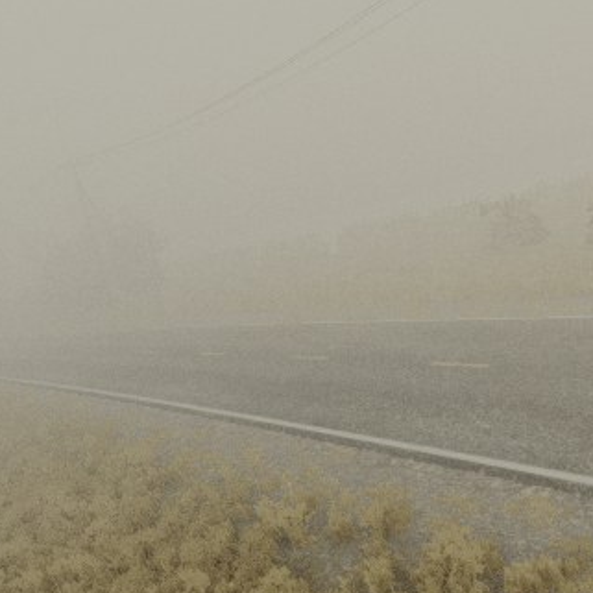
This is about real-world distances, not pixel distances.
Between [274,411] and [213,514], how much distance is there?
461 cm

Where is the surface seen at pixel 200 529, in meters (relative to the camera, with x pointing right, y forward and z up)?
(-1.86, 11.01, -4.39)

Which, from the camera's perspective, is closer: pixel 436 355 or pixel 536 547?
pixel 536 547

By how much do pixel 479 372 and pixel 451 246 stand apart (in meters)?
16.4

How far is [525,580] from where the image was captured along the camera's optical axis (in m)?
7.95

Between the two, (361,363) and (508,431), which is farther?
(361,363)

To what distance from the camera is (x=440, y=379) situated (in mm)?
14580

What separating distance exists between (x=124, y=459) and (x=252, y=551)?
6010mm

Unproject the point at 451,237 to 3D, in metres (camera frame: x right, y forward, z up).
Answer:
(7.58, 32.02, 3.00)

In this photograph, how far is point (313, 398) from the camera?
1550 centimetres

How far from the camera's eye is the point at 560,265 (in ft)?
70.8

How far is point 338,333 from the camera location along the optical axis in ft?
67.8

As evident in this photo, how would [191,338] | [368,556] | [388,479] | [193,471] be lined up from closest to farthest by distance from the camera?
1. [368,556]
2. [388,479]
3. [193,471]
4. [191,338]

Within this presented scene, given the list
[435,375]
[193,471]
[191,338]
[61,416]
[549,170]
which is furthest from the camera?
[549,170]

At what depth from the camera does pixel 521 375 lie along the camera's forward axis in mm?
13705

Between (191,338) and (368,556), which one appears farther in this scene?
(191,338)

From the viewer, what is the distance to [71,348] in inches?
1236

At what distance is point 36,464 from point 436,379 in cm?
1094

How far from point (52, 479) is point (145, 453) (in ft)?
8.87

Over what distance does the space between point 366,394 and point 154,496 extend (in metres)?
5.61

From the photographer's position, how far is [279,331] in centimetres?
2307
